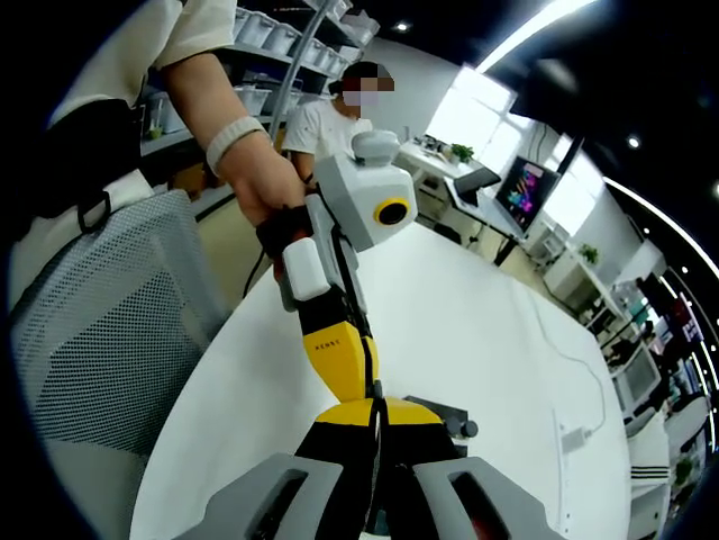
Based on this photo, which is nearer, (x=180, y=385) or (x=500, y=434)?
(x=180, y=385)

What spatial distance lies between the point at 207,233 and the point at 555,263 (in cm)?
433.0

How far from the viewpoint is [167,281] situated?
0.588 ft

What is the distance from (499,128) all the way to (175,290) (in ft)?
14.51

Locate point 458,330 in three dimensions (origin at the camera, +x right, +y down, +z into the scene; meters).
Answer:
(0.149, 0.076, 0.387)

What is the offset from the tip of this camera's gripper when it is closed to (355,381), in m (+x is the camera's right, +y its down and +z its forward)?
(-0.012, -0.013, -0.012)

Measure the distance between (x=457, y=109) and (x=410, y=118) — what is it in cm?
82.3

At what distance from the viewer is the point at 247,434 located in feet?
0.55

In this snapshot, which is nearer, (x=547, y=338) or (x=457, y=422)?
(x=457, y=422)

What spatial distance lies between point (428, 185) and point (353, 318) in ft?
13.64

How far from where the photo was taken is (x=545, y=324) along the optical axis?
55.2 centimetres

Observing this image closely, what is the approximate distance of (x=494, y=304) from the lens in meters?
0.50

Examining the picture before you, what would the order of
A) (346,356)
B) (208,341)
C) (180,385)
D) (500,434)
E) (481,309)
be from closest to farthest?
1. (346,356)
2. (180,385)
3. (208,341)
4. (500,434)
5. (481,309)

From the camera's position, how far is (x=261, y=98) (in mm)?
1231

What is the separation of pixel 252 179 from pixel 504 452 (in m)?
0.44

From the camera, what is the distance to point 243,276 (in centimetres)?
116.6

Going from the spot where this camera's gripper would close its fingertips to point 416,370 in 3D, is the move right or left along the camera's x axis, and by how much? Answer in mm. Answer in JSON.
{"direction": "right", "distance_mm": 54}

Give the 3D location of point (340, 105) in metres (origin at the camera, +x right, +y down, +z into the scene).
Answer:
(-0.127, -0.733, 0.757)

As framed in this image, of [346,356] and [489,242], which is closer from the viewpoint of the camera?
[346,356]

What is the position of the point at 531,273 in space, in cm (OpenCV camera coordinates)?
(256.1, -19.4, 320.8)

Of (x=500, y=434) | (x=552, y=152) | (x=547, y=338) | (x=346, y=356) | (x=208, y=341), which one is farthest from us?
(x=552, y=152)

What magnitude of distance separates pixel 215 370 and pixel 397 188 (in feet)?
0.79

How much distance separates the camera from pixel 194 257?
0.20 m

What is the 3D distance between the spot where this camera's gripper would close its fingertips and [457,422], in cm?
12.4

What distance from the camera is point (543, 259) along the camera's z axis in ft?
11.02

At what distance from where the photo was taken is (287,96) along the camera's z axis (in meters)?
1.35

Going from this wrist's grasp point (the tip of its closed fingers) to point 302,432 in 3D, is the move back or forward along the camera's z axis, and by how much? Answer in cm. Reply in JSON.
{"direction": "forward", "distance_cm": 6.7}
